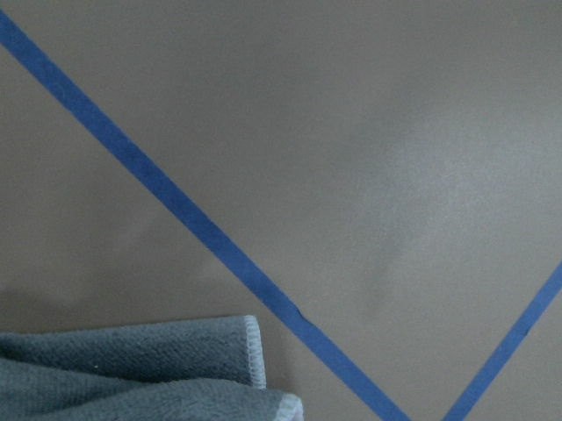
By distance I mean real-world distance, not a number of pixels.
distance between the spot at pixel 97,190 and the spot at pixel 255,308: 9 cm.
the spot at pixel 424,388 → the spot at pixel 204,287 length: 12 cm.
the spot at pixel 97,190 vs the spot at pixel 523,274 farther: The spot at pixel 523,274.
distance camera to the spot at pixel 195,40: 19 cm.
